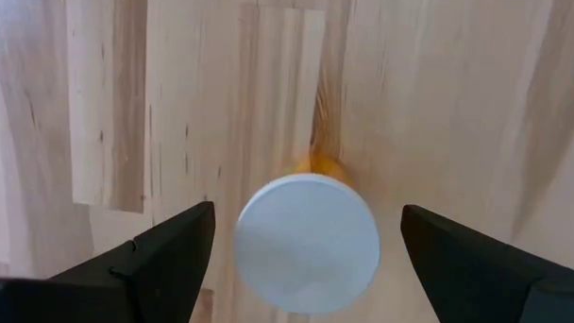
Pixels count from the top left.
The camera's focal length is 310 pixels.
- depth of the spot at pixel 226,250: 0.170 m
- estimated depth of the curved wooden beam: Not in the image
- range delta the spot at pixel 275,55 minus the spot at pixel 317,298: 0.054 m
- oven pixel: Not in the image
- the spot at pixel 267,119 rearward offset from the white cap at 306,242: 0.062 m
